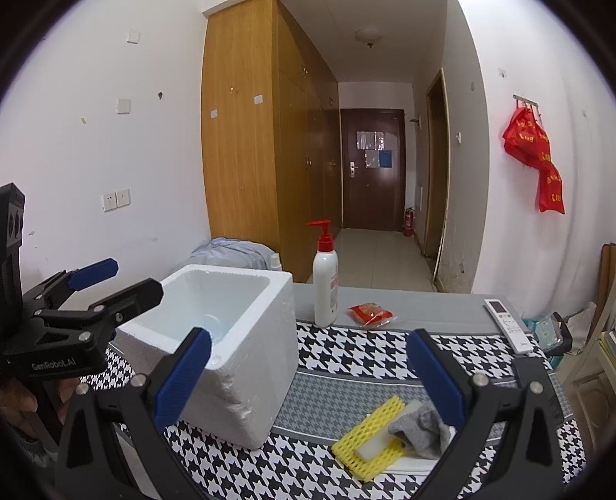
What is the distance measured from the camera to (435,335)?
1.261 ft

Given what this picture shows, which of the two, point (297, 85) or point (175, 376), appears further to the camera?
point (297, 85)

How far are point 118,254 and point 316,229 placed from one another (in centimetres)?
188.6

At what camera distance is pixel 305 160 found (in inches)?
75.10

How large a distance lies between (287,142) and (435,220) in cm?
189.1

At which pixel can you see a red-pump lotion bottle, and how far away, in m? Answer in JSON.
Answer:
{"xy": [325, 285], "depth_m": 0.406}

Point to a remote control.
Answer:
[508,325]

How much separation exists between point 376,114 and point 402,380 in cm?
387.5

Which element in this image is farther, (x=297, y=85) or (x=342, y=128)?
(x=342, y=128)

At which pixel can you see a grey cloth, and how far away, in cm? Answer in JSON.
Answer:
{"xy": [424, 427], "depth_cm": 18.7}

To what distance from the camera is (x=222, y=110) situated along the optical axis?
4.271 feet

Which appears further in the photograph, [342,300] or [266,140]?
[266,140]

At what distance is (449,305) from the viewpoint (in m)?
0.468

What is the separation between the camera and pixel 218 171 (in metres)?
1.491

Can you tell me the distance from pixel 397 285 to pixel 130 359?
7.126 ft

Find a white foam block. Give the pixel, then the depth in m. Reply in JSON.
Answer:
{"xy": [385, 435], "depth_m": 0.203}

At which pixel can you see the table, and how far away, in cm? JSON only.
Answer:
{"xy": [416, 304], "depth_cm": 48.7}

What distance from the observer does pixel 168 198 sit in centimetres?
124.6

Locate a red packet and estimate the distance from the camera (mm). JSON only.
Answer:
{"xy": [372, 314], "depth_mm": 431}

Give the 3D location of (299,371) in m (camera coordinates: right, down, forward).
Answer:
(-0.014, 0.171, 0.340)

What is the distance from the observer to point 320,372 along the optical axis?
33.5cm

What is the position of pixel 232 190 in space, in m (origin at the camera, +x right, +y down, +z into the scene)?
(-0.522, -0.491, 1.518)

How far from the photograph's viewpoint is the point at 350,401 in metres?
0.280
